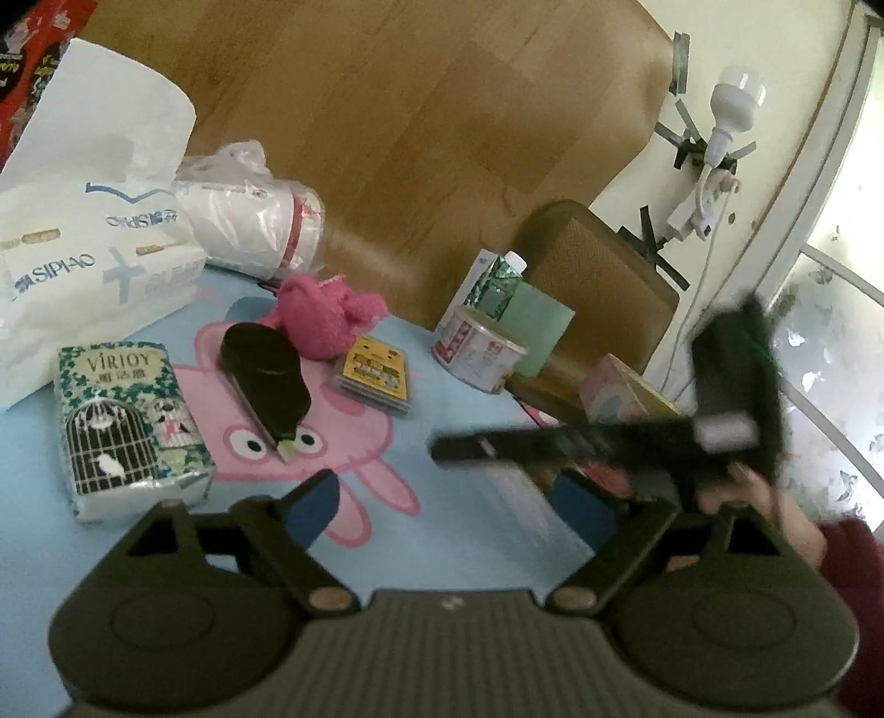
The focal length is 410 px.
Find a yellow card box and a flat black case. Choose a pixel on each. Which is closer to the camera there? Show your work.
Yellow card box: pixel (376, 376), depth ≈ 26.5 cm
Flat black case: pixel (266, 381), depth ≈ 19.0 cm
Comparison: 19.0 < 26.5
Closer to the camera: flat black case
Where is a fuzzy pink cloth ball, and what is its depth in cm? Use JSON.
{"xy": [326, 321], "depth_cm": 23.8}
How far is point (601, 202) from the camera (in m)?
0.499
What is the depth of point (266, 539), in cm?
7.4
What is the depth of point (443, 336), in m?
0.393
